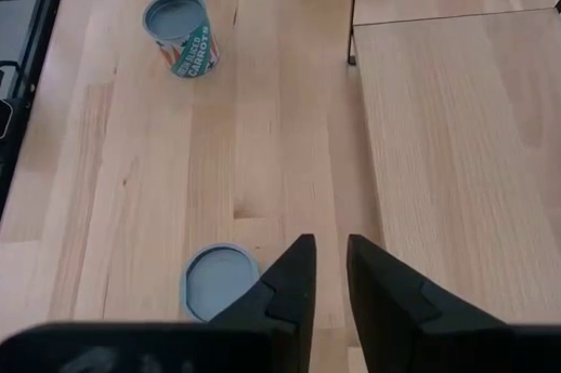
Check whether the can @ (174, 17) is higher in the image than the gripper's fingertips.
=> Yes.
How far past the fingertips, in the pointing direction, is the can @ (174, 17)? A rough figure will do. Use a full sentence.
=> Measured along the approach axis, the fingertips are short of the can @ (174, 17) by 282 mm.
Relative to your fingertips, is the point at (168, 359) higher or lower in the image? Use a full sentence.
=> The point at (168, 359) is lower in the image.
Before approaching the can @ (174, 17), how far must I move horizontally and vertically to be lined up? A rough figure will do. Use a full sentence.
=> The alignment correction needed for the can @ (174, 17) in the end effector's frame is 132 mm to the left and 97 mm up.
